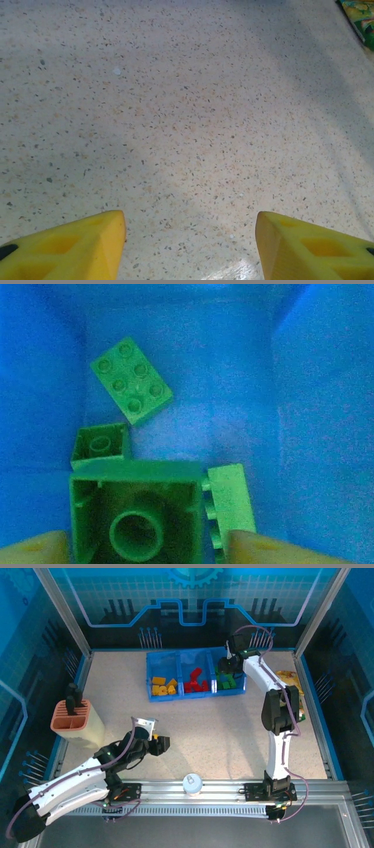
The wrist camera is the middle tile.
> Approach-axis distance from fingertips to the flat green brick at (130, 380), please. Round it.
It's 12 cm.
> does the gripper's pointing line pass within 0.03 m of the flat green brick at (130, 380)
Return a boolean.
true
